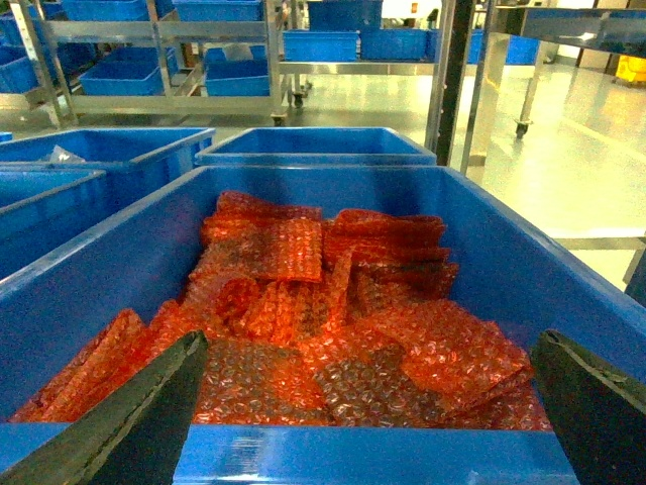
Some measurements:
In terms of distance to the camera, which is greater: the surface at 305,356 or the surface at 128,148?
the surface at 128,148
The surface at 125,410 closer than the surface at 99,303? Write 1 for yes and 0 for no.
1
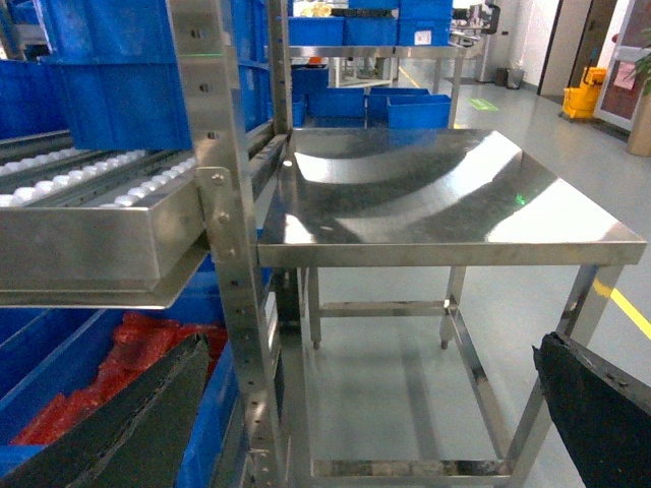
In terms of distance to the camera, which is greater: the surface at 403,380 or the surface at 282,256?
the surface at 403,380
The surface at 487,244 closer than the surface at 597,454? Write 1 for yes and 0 for no.
0
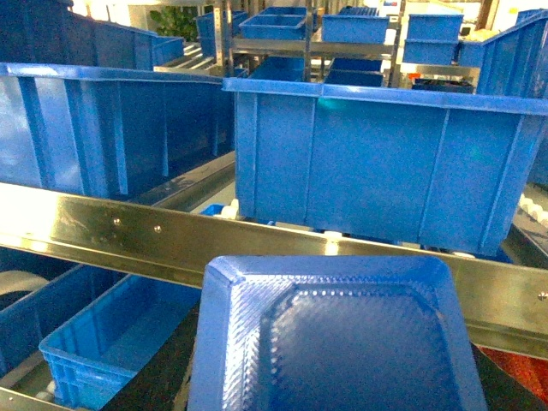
In terms of distance to the camera, which is greater: the surface at 496,70 or the surface at 129,38?
the surface at 129,38
The surface at 416,169 closer than the surface at 16,341? Write 1 for yes and 0 for no.
1
